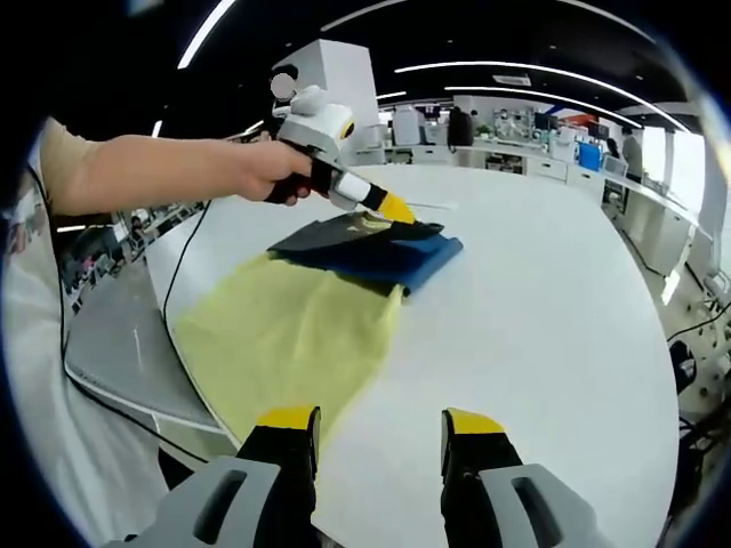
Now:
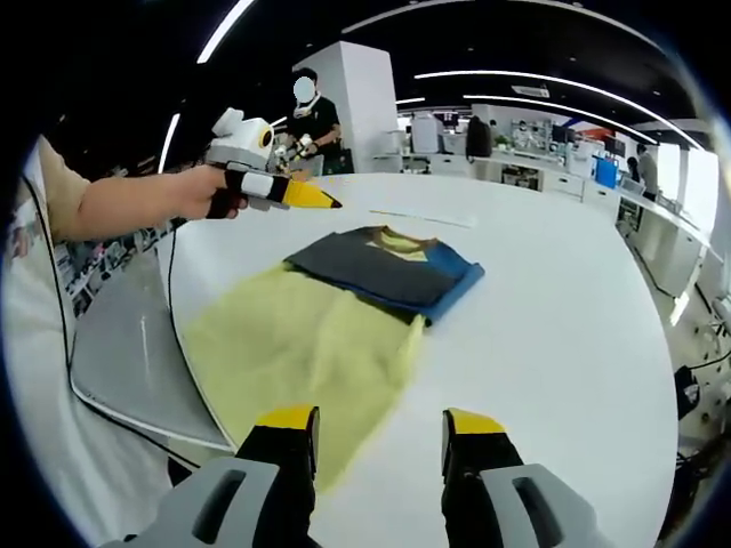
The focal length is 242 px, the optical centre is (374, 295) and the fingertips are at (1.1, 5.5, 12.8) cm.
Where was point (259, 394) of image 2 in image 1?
[247, 375]
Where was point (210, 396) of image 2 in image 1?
[201, 383]
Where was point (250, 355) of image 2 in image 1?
[238, 340]
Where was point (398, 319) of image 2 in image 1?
[376, 293]
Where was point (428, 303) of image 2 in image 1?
[406, 274]
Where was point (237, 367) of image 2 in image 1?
[226, 352]
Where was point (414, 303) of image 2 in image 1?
[392, 274]
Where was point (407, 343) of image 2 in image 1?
[385, 314]
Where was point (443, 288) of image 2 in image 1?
[421, 261]
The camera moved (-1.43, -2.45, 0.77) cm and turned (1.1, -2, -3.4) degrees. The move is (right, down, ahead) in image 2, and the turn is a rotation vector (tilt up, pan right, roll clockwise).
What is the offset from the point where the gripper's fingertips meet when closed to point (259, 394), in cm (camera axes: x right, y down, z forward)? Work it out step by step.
Match in image 1: (247, 375)
Lens distortion: too large to triangulate
Depth by eye: about 21.9 cm
Right of the camera: about -12.1 cm
Down from the camera: about 10.4 cm
From the fingertips = (right, down, depth) - fingertips = (-12.1, 10.4, 21.9) - (1.1, 5.5, 12.8) = (-13.2, 4.9, 9.1) cm
If I closed now, would that point be between the fingertips? no
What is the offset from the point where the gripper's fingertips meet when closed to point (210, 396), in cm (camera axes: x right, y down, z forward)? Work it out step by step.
Match in image 1: (201, 383)
Lens distortion: too large to triangulate
Depth by eye: about 21.6 cm
Right of the camera: about -19.1 cm
Down from the camera: about 11.8 cm
From the fingertips = (right, down, depth) - fingertips = (-19.1, 11.8, 21.6) - (1.1, 5.5, 12.8) = (-20.2, 6.3, 8.8) cm
If I closed now, would that point be between the fingertips? no
